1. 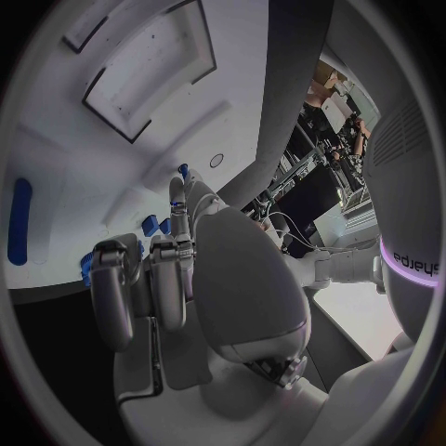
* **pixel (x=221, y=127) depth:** 4.8 in
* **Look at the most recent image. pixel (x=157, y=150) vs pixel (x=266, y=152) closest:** Pixel (x=157, y=150)
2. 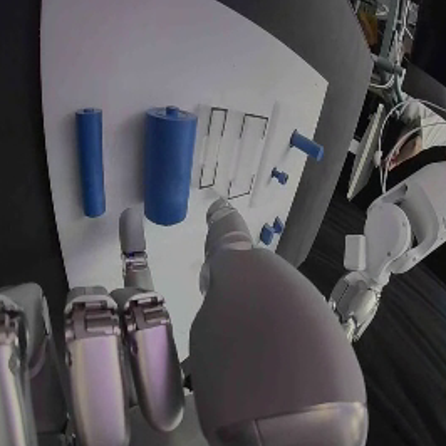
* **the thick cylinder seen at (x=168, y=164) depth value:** 5.2 in
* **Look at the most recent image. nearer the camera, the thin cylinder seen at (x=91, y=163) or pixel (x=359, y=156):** The thin cylinder seen at (x=91, y=163)
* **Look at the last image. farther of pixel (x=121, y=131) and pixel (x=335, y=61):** Pixel (x=335, y=61)
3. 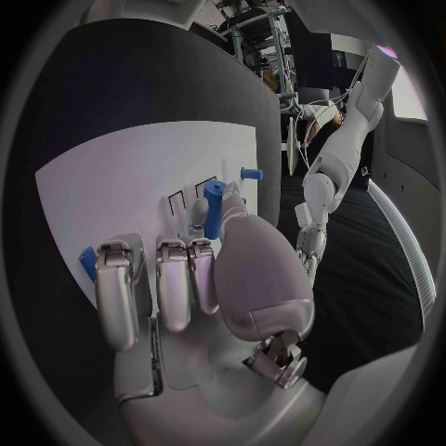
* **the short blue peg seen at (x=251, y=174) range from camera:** 9.0 in
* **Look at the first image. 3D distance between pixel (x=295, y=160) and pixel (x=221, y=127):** 61.2 in
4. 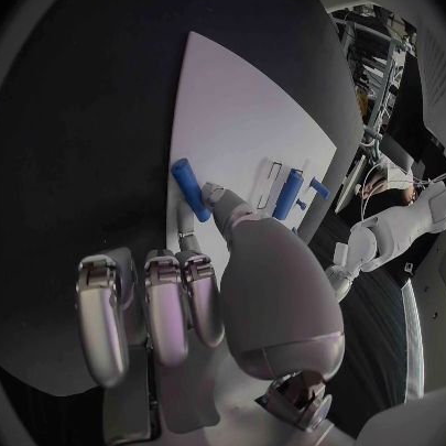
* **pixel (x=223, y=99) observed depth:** 4.1 in
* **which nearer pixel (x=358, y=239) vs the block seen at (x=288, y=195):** The block seen at (x=288, y=195)
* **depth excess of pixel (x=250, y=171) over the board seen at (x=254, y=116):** 1.4 in
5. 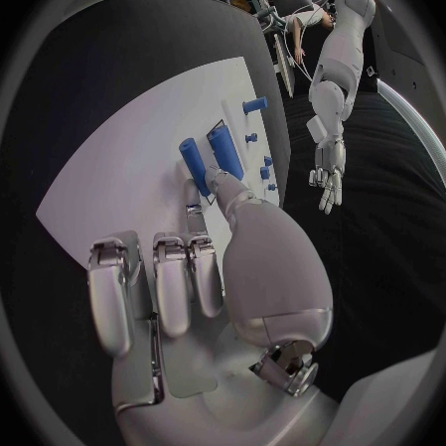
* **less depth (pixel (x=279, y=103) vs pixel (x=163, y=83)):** Pixel (x=163, y=83)
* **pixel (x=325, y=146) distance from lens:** 10.9 in
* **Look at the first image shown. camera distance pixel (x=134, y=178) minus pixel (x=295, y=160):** -46.1 in
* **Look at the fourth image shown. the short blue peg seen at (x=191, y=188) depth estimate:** 4.6 in
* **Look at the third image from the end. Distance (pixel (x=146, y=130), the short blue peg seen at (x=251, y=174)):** 7.3 in
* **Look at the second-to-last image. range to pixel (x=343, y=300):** 39.4 in
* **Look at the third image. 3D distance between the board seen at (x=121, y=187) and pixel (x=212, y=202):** 3.9 in
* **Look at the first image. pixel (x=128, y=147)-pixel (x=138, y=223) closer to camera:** Pixel (x=128, y=147)
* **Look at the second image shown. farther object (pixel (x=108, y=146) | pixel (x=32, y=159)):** Pixel (x=108, y=146)
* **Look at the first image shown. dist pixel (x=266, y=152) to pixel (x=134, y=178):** 10.9 in
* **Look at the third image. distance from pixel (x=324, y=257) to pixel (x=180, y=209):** 48.2 in
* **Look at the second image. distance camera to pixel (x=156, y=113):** 5.1 in
